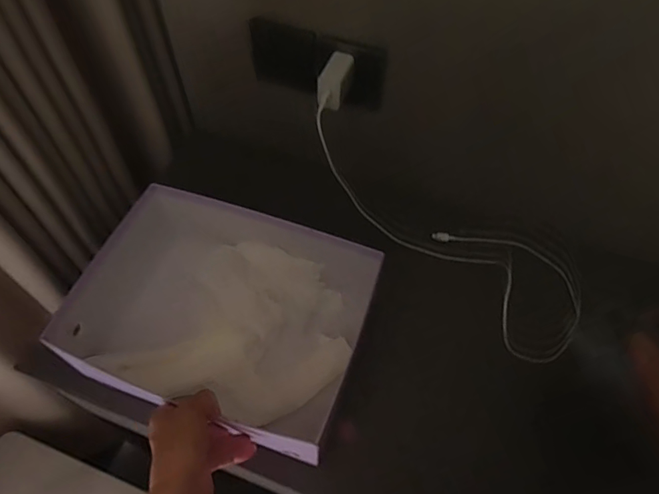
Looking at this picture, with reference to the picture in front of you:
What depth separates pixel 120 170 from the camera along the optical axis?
0.775 m

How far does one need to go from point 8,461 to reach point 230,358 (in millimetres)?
552

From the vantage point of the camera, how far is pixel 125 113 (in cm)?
74.5

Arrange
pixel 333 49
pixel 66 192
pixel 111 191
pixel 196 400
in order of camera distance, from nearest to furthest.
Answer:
pixel 196 400, pixel 333 49, pixel 66 192, pixel 111 191

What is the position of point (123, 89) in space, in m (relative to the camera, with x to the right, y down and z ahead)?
(-0.304, -0.232, 0.716)

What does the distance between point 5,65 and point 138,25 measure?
232 mm

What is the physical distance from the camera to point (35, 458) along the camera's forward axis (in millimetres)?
855

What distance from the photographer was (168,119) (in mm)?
830

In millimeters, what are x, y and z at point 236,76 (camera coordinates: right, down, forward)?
(-128, -235, 669)

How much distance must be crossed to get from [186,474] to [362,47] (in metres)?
0.478

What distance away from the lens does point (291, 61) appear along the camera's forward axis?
2.032ft

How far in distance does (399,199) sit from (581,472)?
41.4 centimetres

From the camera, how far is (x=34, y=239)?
2.043 ft

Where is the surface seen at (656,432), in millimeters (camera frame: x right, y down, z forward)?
(295, 168, 438)

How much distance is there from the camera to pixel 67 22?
2.011 ft

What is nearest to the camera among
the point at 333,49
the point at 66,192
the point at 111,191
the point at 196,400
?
the point at 196,400

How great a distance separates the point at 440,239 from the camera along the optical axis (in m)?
0.702

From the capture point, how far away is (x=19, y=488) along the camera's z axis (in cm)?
83.4

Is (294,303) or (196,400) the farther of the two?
(294,303)

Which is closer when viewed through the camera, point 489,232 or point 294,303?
point 294,303

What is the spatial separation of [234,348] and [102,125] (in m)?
0.381

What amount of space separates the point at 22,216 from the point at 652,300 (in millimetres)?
865
